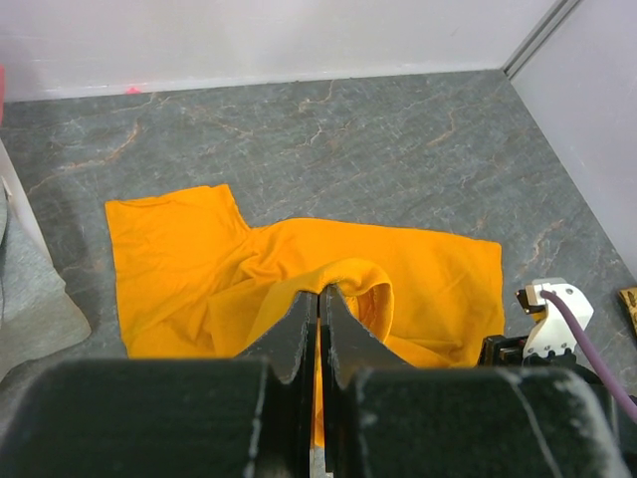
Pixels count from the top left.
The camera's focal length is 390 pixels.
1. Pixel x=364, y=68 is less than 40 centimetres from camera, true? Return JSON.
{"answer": false}
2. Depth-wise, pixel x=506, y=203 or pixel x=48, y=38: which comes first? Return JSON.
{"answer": "pixel x=48, y=38"}
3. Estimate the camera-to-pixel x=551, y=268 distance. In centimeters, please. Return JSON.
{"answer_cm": 66.0}
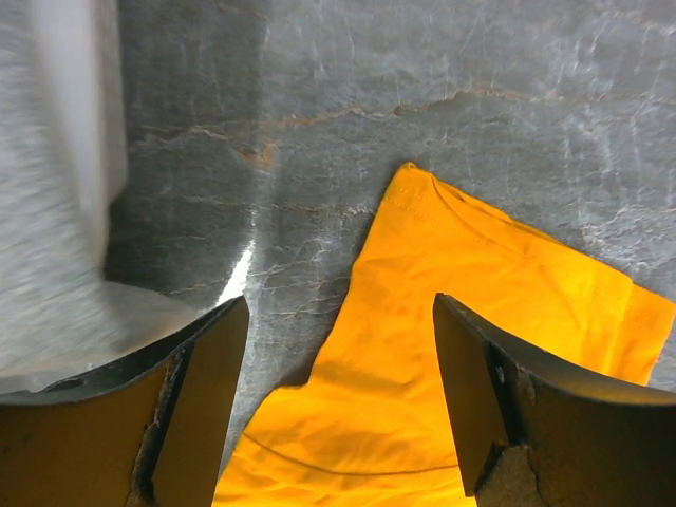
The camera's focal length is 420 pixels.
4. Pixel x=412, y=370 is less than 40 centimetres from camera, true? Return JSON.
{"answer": true}
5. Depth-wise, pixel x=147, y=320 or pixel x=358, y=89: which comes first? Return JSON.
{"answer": "pixel x=147, y=320"}
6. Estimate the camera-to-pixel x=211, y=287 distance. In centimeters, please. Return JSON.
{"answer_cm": 20.5}
